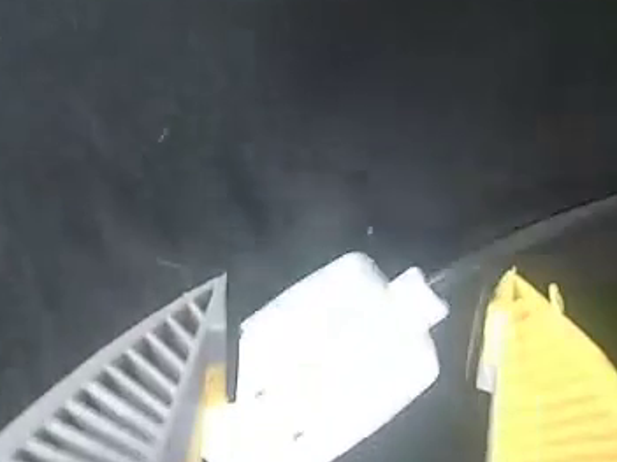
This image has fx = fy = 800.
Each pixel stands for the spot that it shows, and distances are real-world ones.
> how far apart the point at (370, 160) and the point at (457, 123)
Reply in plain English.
The point at (457, 123) lies at a distance from the point at (370, 160) of about 0.019 m.
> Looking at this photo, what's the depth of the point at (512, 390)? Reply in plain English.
In camera coordinates, the point at (512, 390) has a depth of 0.103 m.
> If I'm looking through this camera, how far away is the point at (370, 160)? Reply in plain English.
The distance between the camera and the point at (370, 160) comes out to 0.163 m.
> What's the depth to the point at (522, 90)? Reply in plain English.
The camera sees the point at (522, 90) at a depth of 0.158 m.
